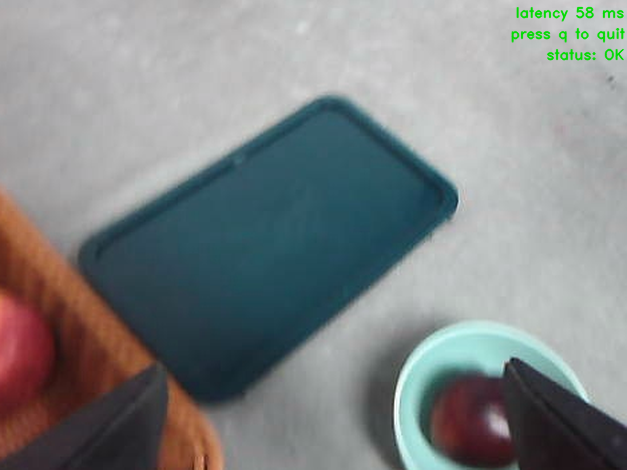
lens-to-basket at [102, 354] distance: 35.1 centimeters
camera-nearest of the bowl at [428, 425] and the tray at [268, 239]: the bowl
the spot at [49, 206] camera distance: 46.7 centimeters
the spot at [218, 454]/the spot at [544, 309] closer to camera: the spot at [218, 454]
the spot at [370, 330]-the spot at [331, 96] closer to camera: the spot at [370, 330]
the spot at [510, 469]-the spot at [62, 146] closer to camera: the spot at [510, 469]
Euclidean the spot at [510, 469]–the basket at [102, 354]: 25.2 centimeters
